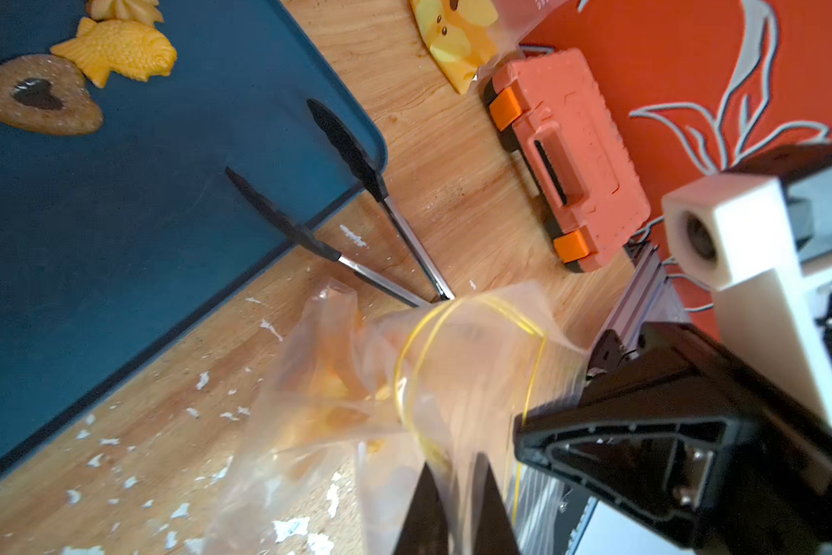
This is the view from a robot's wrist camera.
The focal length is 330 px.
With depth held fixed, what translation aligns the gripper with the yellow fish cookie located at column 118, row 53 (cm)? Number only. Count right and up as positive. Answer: (-23.5, +11.5)
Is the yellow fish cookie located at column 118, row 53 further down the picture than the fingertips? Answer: no
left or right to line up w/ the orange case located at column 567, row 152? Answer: right
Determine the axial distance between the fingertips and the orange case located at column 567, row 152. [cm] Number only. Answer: 38.8
